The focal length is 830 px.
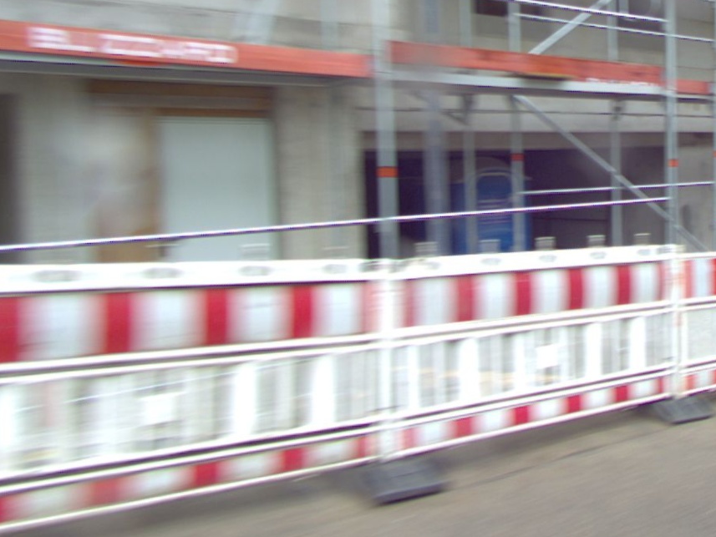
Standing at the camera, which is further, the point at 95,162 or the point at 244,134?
the point at 244,134

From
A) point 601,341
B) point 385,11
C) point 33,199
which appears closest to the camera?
point 385,11

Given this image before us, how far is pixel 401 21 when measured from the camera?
679 cm

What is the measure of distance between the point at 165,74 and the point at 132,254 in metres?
1.91

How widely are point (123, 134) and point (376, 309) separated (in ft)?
11.9

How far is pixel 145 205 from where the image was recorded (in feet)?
23.3

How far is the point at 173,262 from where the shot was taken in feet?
23.7

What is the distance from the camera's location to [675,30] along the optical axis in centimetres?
830

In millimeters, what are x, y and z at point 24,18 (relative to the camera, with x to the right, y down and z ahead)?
(-1702, -1267, 4679)

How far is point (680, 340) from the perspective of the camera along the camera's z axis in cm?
871

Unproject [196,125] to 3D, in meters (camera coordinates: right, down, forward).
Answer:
(-1.30, -1.16, 7.24)

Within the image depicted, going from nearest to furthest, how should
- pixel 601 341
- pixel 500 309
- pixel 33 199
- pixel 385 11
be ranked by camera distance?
pixel 500 309
pixel 385 11
pixel 33 199
pixel 601 341

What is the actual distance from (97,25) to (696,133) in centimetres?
862

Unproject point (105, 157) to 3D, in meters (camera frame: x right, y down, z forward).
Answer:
(-1.91, -0.84, 6.90)

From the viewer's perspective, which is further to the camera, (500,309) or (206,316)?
(500,309)

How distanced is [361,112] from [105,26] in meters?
2.87

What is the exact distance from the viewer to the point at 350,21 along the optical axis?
6.58 meters

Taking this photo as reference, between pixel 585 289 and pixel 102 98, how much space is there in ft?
13.2

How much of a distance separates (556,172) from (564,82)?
6.80 meters

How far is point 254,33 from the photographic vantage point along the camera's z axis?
6199mm

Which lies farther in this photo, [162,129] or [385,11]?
[162,129]

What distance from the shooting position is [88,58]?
4.88m

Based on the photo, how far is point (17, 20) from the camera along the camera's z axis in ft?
17.9
